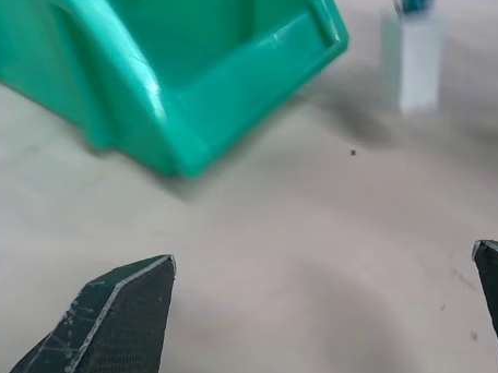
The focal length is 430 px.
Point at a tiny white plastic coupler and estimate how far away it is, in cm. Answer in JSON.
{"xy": [414, 68], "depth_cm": 18.2}
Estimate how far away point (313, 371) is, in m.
0.129
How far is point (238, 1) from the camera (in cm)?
22.0
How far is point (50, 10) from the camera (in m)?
0.147
